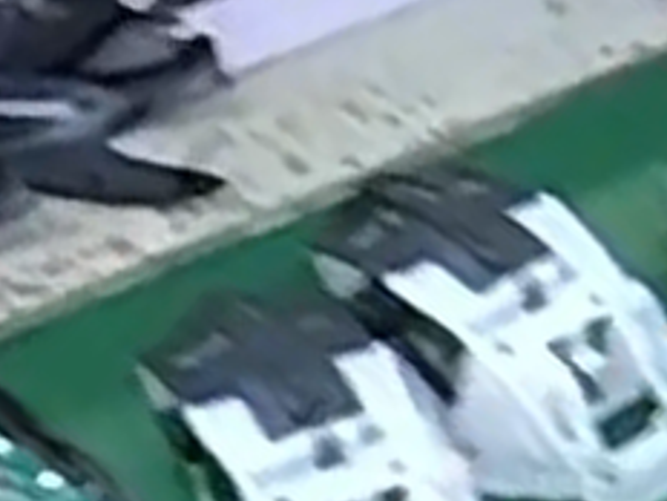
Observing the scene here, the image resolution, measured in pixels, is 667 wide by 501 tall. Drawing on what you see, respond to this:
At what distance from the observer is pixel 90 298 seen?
23.33 inches

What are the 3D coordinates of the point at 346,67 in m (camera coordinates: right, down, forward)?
(0.004, -0.053, 0.646)

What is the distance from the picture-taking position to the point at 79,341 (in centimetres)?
58.8

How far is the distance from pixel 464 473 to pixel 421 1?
200 millimetres

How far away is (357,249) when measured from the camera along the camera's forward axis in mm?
578

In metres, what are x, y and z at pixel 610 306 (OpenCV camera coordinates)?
(0.069, 0.014, 0.551)

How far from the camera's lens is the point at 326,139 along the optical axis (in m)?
0.62

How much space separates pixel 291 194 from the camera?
612 millimetres

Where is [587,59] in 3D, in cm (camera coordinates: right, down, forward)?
(7.4, -5.5, 64.4)

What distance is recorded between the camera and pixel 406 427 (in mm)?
520

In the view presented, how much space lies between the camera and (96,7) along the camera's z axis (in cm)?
65.0

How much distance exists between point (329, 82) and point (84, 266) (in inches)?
3.82

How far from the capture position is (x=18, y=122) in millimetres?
614

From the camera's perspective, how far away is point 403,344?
557 mm

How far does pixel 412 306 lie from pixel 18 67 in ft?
0.48
